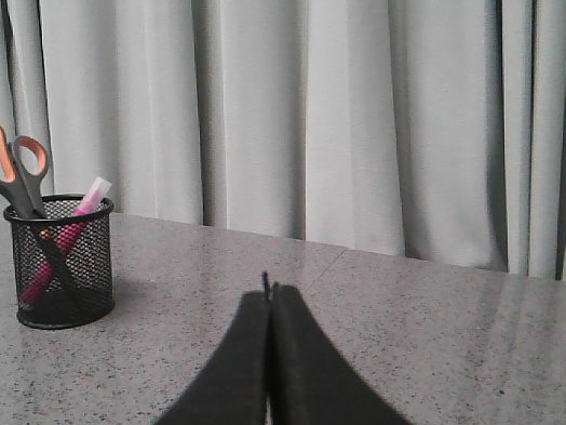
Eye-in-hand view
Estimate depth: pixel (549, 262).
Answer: 59.9 centimetres
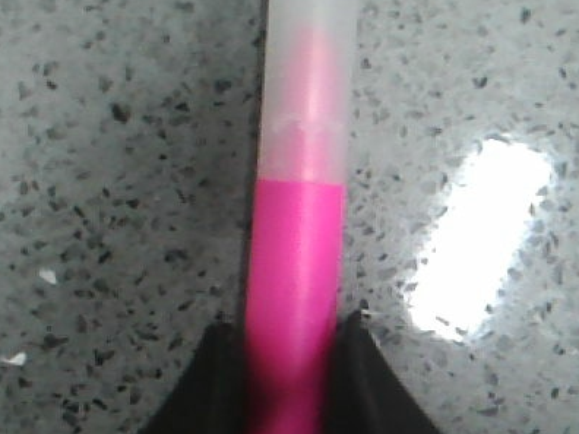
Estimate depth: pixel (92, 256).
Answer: 13.3 centimetres
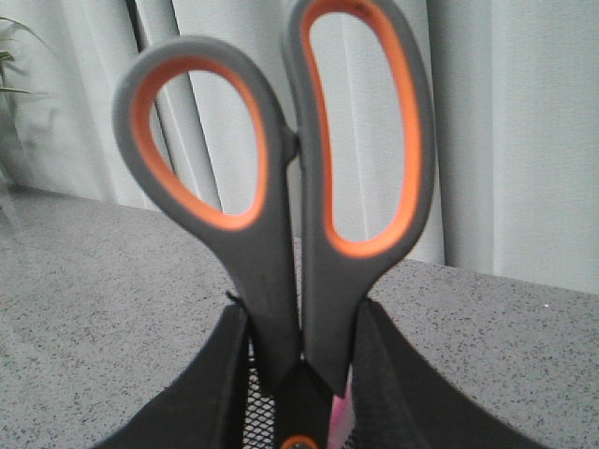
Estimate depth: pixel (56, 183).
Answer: 74.5 centimetres
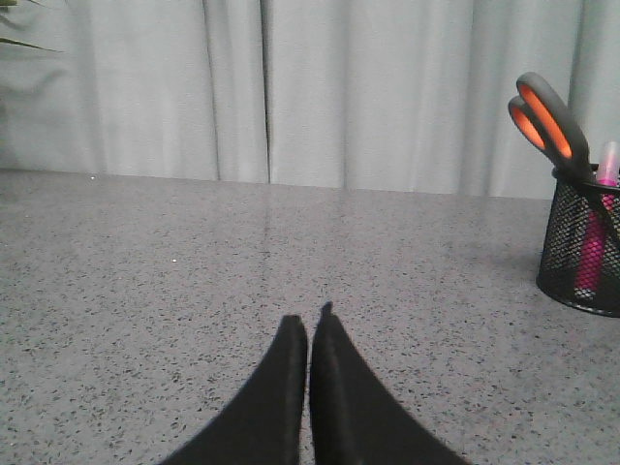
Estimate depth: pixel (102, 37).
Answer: 63.9 centimetres
